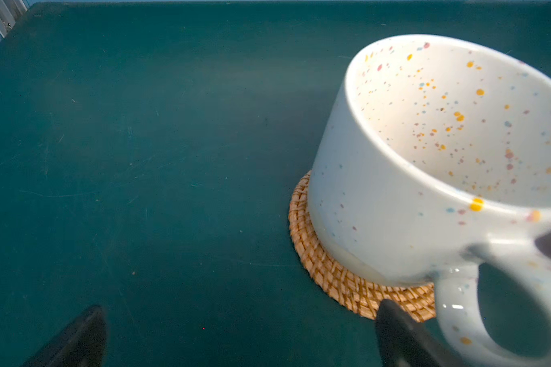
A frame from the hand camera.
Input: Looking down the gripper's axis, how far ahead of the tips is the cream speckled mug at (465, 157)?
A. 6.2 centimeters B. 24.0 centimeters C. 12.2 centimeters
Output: A
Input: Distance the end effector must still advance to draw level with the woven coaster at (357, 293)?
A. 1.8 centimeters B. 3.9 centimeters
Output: B
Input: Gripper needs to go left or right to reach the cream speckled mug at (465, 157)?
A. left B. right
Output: B
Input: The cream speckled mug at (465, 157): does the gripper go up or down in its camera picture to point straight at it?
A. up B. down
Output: A
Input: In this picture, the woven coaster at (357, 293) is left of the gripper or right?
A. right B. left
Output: A
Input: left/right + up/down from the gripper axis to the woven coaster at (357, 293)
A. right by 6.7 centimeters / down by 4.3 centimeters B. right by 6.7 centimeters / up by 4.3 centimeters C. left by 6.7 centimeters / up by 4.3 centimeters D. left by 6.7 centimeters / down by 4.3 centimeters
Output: A
